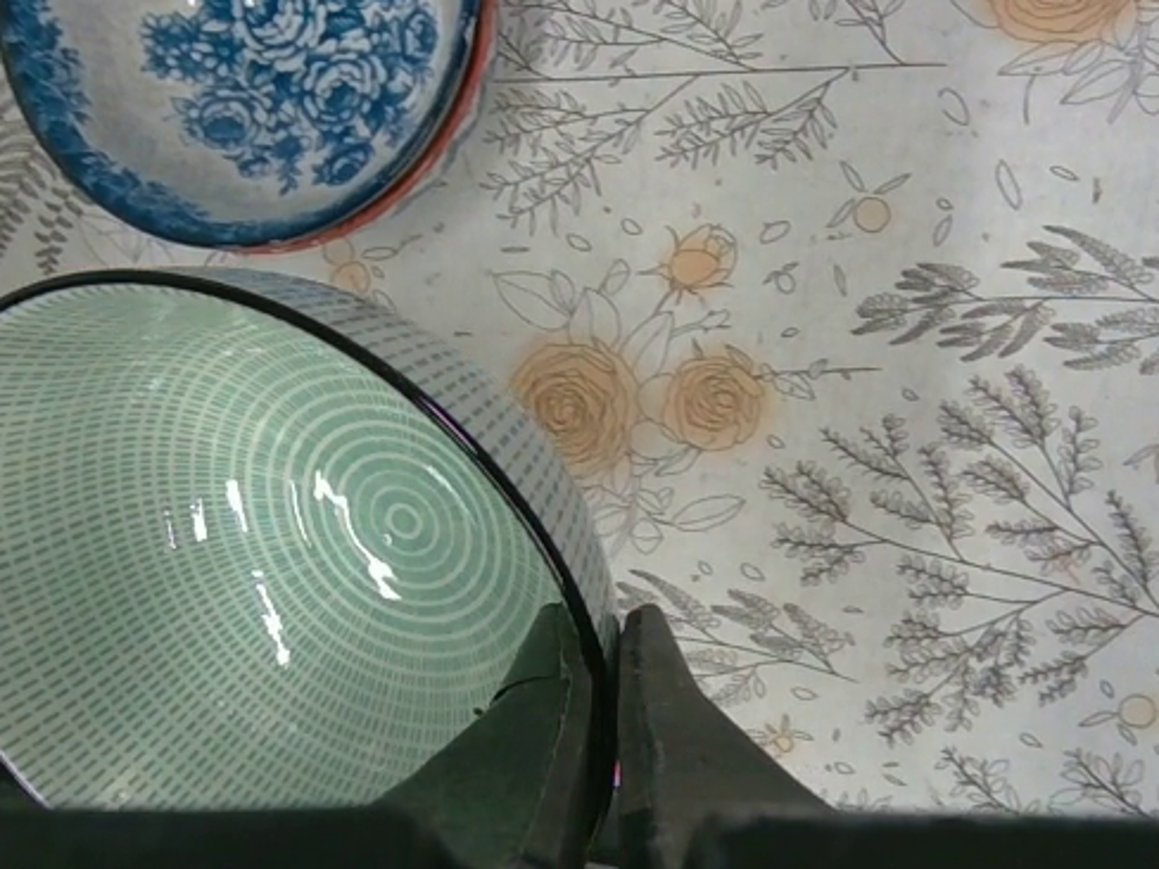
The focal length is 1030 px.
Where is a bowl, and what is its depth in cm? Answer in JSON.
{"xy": [243, 58], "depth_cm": 27.7}
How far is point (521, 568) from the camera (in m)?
0.165
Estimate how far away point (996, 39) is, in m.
0.261
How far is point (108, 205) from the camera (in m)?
0.240
